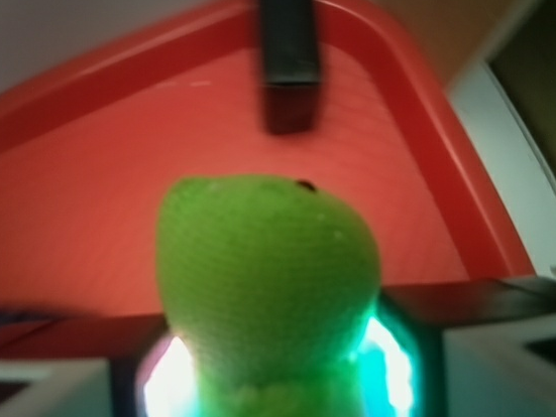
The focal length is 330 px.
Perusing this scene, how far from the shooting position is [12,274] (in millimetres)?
133

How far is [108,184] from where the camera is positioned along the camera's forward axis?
139 millimetres

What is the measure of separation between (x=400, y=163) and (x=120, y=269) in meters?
0.12

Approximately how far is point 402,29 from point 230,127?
78 mm

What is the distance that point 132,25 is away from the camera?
0.439 ft

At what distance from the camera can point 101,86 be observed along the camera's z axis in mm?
139

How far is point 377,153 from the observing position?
13.9cm

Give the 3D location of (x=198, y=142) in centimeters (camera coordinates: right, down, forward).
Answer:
(-3.4, -2.8, 14.1)

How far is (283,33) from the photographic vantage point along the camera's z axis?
104 millimetres

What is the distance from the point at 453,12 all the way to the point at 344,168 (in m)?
0.07

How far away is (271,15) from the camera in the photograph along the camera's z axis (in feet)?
0.34

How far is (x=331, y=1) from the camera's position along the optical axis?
130mm

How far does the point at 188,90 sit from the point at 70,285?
97 mm

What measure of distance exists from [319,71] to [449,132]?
54 mm

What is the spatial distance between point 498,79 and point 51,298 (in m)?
0.22

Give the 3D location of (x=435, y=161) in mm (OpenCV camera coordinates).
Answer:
(61, -18, 128)

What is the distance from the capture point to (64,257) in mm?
134

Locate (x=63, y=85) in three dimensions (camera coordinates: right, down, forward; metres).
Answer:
(-0.090, -0.052, 0.134)
